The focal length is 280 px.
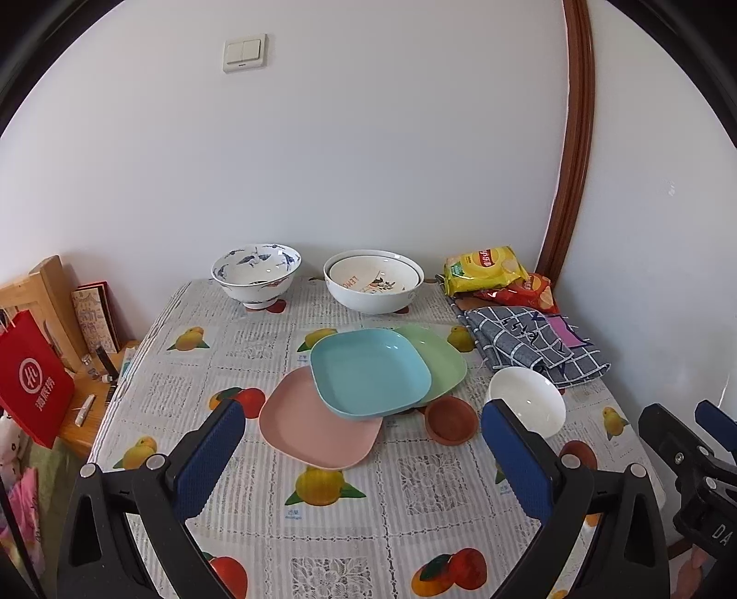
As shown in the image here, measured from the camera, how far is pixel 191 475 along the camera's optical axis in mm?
63

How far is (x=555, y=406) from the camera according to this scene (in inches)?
12.39

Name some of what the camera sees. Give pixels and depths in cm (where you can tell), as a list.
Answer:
- blue plate (369, 370): 37.9 cm
- desk (322, 544): 21.8 cm
- green plate (442, 360): 43.6 cm
- large white bowl (372, 288)
- blue-patterned bowl (256, 274): 58.3 cm
- pink plate (313, 429): 33.0 cm

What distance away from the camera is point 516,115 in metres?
0.469

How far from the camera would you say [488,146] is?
1.713ft

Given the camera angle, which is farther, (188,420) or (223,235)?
(223,235)

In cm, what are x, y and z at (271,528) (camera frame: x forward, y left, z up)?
(22.5, 9.6, -21.5)

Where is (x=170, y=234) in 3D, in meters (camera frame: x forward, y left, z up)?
(0.546, 0.467, 0.208)

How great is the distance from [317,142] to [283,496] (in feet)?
1.991

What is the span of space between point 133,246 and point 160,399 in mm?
475

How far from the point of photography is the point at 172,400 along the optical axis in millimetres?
336

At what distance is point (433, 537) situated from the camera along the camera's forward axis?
0.750ft

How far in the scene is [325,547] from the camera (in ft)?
0.708

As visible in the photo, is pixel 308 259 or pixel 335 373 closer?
pixel 335 373

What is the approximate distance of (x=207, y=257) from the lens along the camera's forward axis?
0.595 meters

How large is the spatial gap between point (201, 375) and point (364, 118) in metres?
0.566

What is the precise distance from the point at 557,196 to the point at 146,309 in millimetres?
1197

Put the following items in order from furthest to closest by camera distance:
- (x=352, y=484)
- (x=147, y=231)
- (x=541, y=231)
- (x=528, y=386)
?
1. (x=541, y=231)
2. (x=147, y=231)
3. (x=528, y=386)
4. (x=352, y=484)
